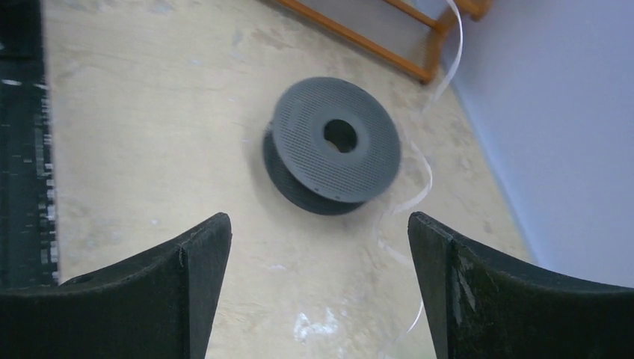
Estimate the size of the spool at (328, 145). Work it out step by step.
True size: about 19.4 cm
Endpoints: (292, 85), (363, 203)
Apparent size = sqrt((363 - 292)^2 + (203 - 85)^2) = 138 px
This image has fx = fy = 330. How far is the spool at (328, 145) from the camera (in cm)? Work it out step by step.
Depth = focal length * true size / apparent size = 330 * 19.4 / 138 = 46.4 cm
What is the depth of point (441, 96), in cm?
67.9
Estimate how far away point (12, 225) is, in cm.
34.0
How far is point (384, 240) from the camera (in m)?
0.503
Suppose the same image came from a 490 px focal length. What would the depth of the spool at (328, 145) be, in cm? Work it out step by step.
Depth = focal length * true size / apparent size = 490 * 19.4 / 138 = 68.9 cm
